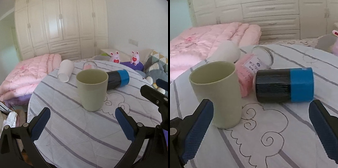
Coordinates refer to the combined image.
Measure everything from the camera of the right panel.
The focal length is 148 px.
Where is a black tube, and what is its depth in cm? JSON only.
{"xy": [284, 85], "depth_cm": 25.4}
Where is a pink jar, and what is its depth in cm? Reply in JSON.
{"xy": [250, 71], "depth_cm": 30.3}
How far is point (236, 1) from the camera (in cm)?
194.5
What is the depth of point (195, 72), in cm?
22.6
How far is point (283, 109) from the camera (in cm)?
26.6
